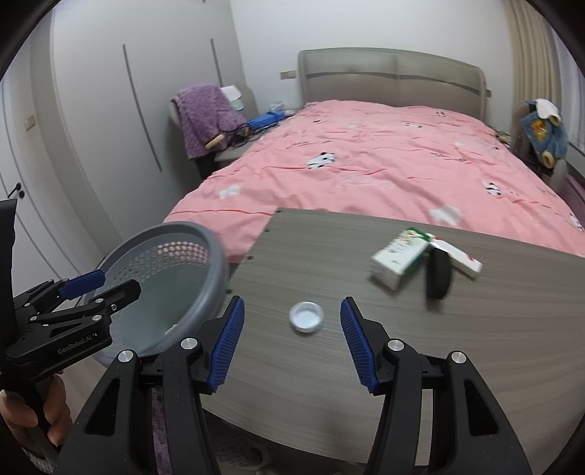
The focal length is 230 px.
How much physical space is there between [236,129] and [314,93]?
108.4 centimetres

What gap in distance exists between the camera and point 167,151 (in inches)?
50.87

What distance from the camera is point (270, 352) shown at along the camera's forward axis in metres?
0.201

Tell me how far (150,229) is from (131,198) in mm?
1064

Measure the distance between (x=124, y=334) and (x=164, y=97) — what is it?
1565mm

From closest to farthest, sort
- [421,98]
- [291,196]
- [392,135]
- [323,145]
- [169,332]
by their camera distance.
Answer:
1. [169,332]
2. [291,196]
3. [323,145]
4. [392,135]
5. [421,98]

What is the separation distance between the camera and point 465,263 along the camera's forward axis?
0.715ft

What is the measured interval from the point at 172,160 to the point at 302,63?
153.6cm

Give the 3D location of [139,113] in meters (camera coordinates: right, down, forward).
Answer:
(-0.962, -0.826, 0.987)

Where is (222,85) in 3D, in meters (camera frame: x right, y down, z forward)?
(-0.685, -1.547, 1.699)

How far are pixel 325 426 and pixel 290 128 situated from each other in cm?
129.6

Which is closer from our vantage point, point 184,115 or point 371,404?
point 371,404

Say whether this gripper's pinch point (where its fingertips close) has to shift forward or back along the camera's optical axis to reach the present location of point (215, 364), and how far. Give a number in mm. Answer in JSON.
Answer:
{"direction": "back", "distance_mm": 60}

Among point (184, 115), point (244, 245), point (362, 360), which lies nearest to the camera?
point (362, 360)

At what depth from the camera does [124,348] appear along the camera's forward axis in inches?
10.55

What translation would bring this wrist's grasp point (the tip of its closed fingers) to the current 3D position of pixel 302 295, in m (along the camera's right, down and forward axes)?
(0.010, 0.020, 0.118)

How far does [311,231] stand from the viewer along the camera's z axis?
0.323 metres

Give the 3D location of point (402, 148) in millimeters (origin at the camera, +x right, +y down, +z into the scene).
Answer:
(408, -360, 715)

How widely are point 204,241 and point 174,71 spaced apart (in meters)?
1.679

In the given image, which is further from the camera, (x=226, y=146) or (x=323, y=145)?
(x=226, y=146)

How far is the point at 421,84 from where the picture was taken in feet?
4.651

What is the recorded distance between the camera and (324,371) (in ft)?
0.591

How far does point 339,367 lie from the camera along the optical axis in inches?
7.10

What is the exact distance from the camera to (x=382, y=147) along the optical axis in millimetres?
733

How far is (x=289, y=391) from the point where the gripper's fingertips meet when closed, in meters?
0.103

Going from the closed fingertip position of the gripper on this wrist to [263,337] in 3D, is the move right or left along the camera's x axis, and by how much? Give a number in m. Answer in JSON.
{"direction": "left", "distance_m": 0.031}
